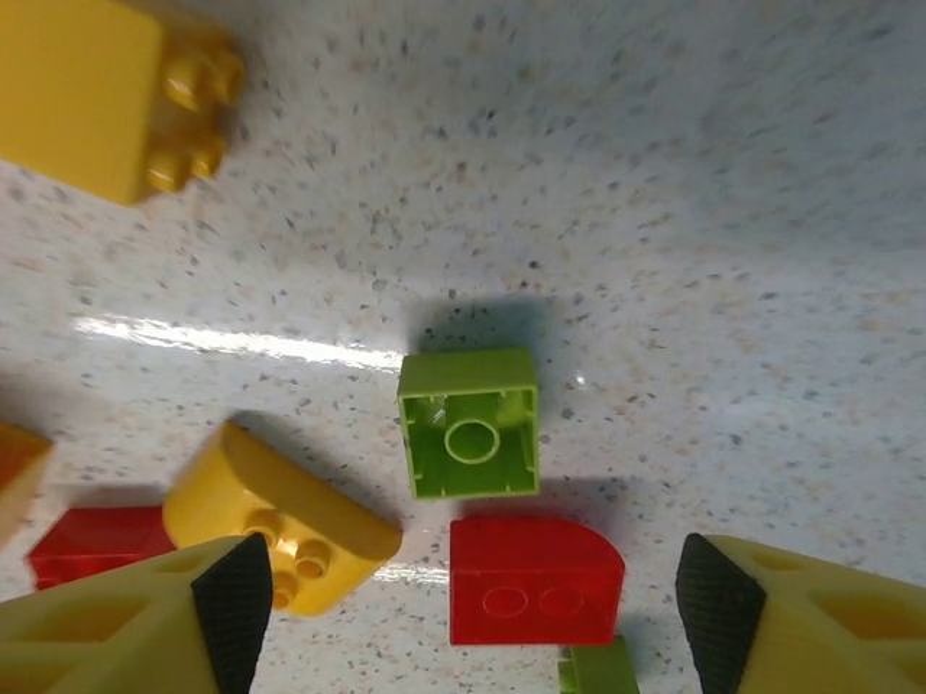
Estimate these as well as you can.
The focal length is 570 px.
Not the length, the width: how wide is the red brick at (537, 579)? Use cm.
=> 4.7 cm
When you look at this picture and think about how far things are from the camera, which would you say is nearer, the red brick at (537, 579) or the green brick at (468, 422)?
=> The green brick
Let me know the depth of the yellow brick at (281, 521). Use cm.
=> 14.8 cm
